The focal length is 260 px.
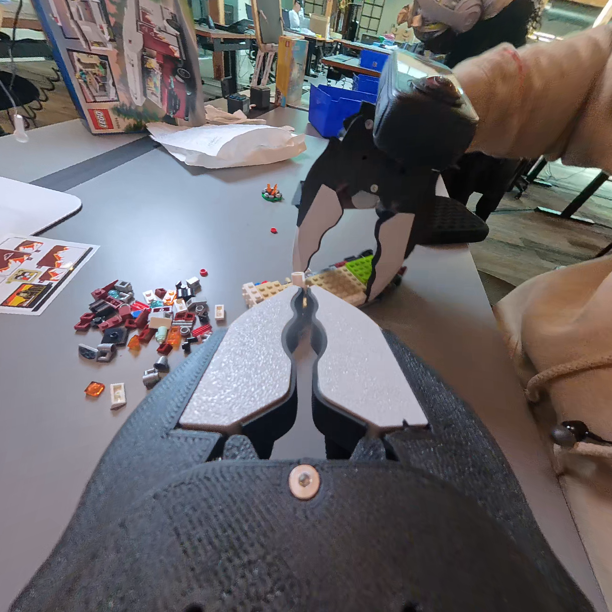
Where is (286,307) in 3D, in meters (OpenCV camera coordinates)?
(-0.008, 0.000, 0.108)

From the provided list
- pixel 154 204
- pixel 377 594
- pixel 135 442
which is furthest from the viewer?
pixel 154 204

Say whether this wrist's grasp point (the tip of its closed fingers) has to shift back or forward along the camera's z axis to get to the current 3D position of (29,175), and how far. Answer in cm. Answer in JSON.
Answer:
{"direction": "forward", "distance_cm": 20.2}

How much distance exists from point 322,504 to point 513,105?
33.8 centimetres

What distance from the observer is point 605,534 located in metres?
0.156

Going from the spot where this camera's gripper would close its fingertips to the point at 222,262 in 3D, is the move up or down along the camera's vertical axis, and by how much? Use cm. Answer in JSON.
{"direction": "up", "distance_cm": 4.0}

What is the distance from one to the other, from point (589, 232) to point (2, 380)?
3826mm

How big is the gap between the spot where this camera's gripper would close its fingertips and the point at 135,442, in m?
0.102

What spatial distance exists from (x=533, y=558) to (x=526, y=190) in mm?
4119

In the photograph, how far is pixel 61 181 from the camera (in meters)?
0.348

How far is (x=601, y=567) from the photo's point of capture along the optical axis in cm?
15.3

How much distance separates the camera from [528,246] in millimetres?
2094

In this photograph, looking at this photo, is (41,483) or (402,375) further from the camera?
(41,483)

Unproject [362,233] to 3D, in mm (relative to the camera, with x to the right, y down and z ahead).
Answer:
(85, -108, 382)

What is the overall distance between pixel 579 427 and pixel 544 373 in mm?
49

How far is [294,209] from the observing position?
399 mm

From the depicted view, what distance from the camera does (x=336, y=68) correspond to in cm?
244.1

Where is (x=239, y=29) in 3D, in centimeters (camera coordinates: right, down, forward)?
(-70.0, -292.7, 271.8)

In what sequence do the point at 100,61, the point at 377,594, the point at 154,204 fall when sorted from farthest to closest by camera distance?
the point at 100,61
the point at 154,204
the point at 377,594

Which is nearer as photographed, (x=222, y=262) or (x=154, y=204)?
(x=222, y=262)

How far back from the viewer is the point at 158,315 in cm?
22.1

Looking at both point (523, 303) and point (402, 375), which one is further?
point (523, 303)

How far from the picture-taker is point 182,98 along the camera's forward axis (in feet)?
1.702

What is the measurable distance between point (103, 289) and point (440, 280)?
370 millimetres

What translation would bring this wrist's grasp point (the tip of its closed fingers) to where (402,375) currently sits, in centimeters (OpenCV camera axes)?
(3.0, 3.0, -6.7)

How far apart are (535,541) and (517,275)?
225.3 centimetres

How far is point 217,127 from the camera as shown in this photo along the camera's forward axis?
51.1cm
